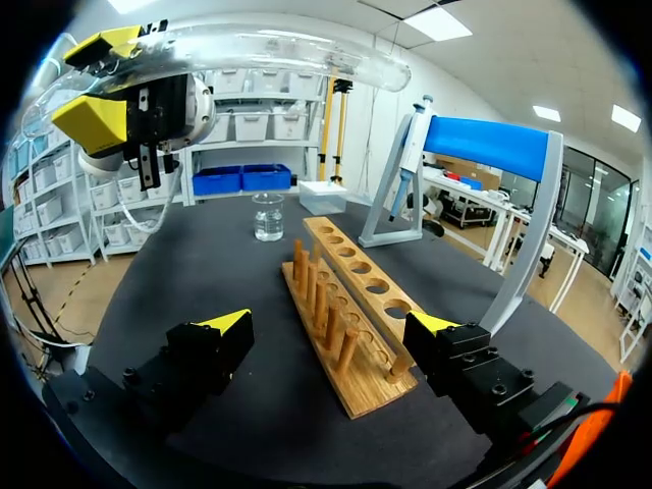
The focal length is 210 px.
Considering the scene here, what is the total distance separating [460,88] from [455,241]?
289.8cm

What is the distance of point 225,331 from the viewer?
7.2cm

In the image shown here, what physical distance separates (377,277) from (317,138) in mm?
2242

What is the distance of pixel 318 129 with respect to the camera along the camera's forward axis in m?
2.09

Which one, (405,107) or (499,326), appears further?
(405,107)

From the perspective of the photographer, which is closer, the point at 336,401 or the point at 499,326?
the point at 336,401

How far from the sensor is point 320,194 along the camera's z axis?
0.55 meters

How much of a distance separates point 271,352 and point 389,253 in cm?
29.2

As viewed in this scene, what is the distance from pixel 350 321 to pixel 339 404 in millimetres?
93

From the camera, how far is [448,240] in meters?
2.46

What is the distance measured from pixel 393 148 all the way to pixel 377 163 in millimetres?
2540

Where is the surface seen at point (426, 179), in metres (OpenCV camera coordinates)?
(0.977, -0.589, 1.981)

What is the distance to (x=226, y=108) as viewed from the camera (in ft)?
5.43

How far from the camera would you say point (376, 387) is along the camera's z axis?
0.15 m

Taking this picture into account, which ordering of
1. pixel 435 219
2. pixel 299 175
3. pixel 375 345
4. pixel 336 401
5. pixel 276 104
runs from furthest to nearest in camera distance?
1. pixel 435 219
2. pixel 299 175
3. pixel 276 104
4. pixel 375 345
5. pixel 336 401

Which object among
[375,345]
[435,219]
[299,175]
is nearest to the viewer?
[375,345]

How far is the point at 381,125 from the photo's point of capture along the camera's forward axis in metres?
2.50

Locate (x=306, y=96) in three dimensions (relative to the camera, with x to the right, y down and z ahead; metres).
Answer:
(-0.206, -1.203, 1.539)

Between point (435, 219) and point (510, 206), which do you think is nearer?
point (510, 206)

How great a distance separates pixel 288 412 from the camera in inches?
5.35

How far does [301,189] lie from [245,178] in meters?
1.18

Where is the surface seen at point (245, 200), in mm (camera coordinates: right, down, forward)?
(-283, -124, 667)

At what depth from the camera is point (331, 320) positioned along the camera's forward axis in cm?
17.0
